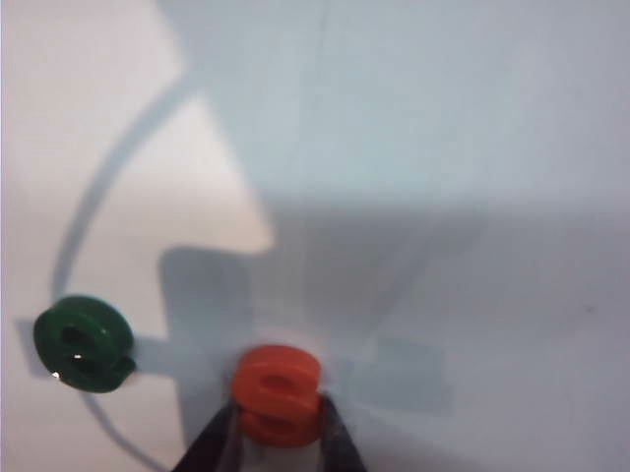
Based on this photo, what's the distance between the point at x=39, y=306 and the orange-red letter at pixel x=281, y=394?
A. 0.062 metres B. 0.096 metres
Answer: A.
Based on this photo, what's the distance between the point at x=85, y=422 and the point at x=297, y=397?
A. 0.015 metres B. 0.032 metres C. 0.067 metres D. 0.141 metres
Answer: C.
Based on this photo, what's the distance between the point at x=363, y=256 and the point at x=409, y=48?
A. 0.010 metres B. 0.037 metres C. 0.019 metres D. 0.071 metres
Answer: B.
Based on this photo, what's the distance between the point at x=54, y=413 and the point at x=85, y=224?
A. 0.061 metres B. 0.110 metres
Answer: A.
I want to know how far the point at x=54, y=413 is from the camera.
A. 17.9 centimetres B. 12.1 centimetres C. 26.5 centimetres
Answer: B.
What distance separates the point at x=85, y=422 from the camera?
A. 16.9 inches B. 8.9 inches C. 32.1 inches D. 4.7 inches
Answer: D.
